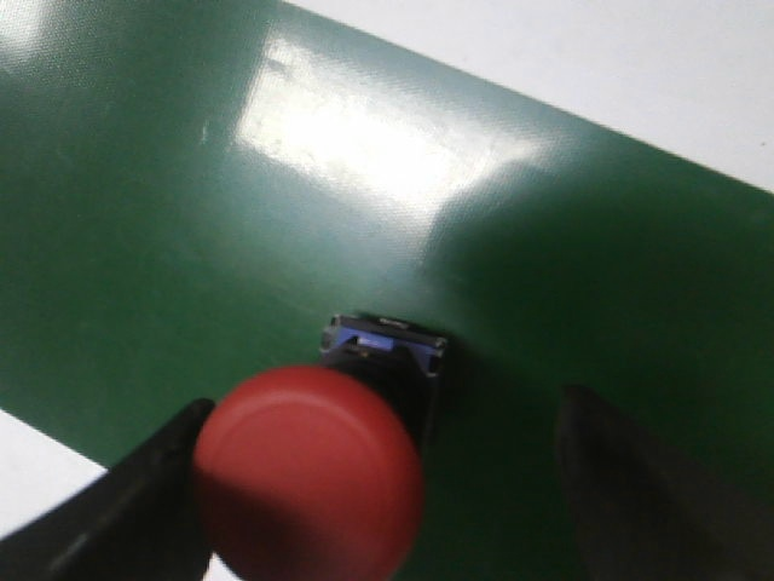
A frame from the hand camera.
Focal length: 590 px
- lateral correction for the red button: left
